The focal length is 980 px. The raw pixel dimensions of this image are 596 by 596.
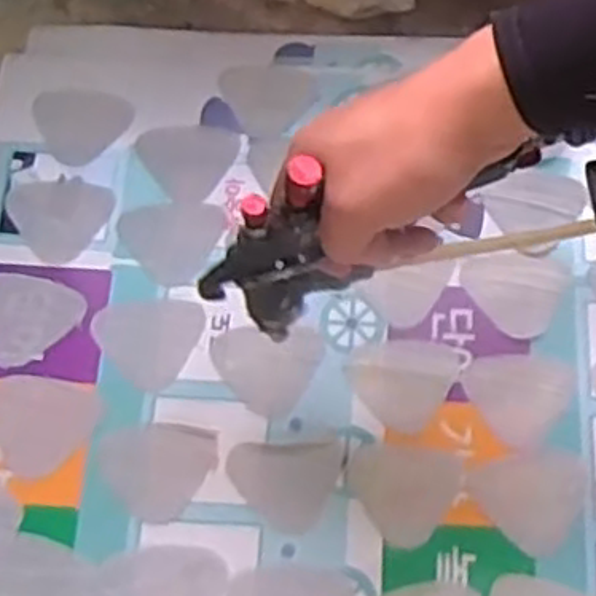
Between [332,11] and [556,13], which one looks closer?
[556,13]

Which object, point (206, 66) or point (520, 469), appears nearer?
point (520, 469)

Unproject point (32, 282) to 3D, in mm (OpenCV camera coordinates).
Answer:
(-159, -10, 597)

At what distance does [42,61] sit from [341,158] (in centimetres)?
33.2

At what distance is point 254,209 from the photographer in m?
0.418

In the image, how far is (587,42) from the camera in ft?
1.170

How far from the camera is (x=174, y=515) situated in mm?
555

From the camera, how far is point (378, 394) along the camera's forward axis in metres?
0.576

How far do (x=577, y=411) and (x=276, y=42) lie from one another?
0.310 meters

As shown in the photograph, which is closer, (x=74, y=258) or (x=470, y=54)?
(x=470, y=54)

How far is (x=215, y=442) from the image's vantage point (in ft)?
1.861

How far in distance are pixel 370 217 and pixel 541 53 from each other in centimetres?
9.5

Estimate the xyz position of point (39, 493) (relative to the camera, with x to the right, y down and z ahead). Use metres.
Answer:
(-0.143, 0.108, 0.556)

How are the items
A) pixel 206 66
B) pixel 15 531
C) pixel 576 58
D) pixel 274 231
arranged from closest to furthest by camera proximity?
pixel 576 58 → pixel 274 231 → pixel 15 531 → pixel 206 66

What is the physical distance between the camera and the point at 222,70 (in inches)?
25.51

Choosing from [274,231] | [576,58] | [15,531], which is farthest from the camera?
[15,531]

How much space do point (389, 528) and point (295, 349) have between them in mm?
117

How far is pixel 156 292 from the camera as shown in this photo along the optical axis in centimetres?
59.9

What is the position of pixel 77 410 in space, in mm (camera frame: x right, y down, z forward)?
(-126, 64, 571)

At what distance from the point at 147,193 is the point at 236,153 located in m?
0.062

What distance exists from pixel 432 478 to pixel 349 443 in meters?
0.051

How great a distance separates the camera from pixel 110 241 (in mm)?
608

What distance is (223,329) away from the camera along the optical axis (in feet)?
1.940
